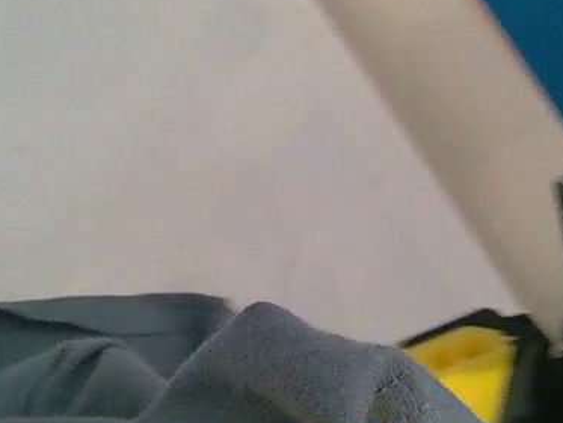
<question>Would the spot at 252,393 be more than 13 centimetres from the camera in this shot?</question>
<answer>No</answer>
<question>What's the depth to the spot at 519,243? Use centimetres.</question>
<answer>Roughly 67.8 centimetres</answer>
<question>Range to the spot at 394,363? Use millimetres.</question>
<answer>Roughly 89 millimetres</answer>
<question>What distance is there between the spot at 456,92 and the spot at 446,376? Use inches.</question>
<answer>Roughly 21.2 inches</answer>
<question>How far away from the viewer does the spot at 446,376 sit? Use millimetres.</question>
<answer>Roughly 185 millimetres</answer>
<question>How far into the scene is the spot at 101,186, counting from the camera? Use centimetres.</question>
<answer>Roughly 42.0 centimetres</answer>
